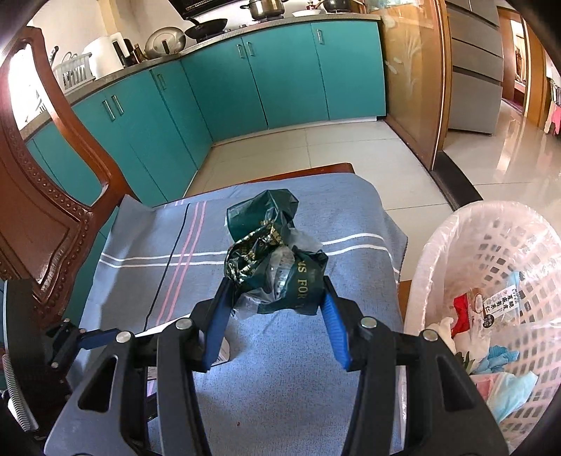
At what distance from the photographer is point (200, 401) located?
0.448ft

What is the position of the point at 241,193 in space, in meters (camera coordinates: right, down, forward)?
(-0.052, -0.050, 0.303)

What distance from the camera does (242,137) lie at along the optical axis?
1.452m

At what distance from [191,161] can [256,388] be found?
4.143 ft

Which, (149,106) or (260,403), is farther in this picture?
(149,106)

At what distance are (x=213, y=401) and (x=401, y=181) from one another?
102.5cm

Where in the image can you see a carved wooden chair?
(42,210)

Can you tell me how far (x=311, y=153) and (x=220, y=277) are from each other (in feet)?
3.509

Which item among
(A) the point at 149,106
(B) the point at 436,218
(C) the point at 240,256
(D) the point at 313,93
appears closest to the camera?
(C) the point at 240,256

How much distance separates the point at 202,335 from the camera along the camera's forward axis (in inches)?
2.81

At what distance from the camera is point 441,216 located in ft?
2.261

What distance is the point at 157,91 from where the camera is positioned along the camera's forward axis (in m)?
0.815

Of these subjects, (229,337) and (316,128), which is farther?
(316,128)

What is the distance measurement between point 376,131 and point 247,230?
139.7 cm

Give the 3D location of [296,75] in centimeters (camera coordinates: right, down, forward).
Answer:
(11.4, -94.5, 109.2)

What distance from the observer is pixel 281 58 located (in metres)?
1.011

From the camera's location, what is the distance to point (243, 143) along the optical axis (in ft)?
4.617

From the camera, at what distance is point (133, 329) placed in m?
0.203
